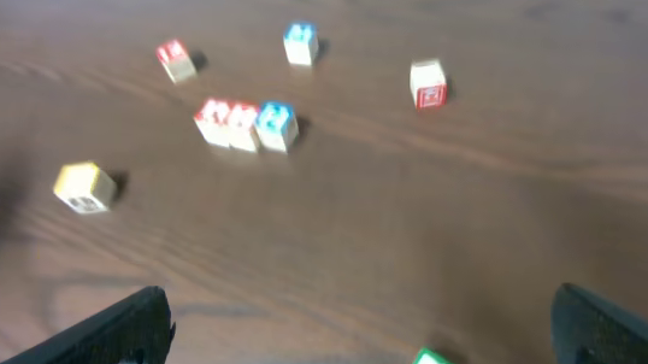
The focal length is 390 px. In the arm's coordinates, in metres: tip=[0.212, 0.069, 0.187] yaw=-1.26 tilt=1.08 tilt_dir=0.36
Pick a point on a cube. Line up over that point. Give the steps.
Cube: at (213, 121)
Going straight down, the gripper lands: below the picture
Error right in the picture ≈ -0.152 m
Error up in the picture ≈ 0.237 m
Picture right, in the arm's axes = (cos(yaw), sin(yaw)) = (cos(-1.26), sin(-1.26)) = (0.306, -0.952)
Picture up, in the arm's axes = (-sin(yaw), cos(yaw)) = (0.952, 0.306)
Move = error right × picture right + error up × picture up = -0.152 × (0.306, -0.952) + 0.237 × (0.952, 0.306) = (0.179, 0.217) m
Goal = tip + move = (0.212, 0.069) + (0.179, 0.217) = (0.391, 0.286) m
Length of the move = √(0.179² + 0.217²) = 0.281 m
Lined up before the move (within 0.02 m)? 0.281 ≥ 0.02, so no
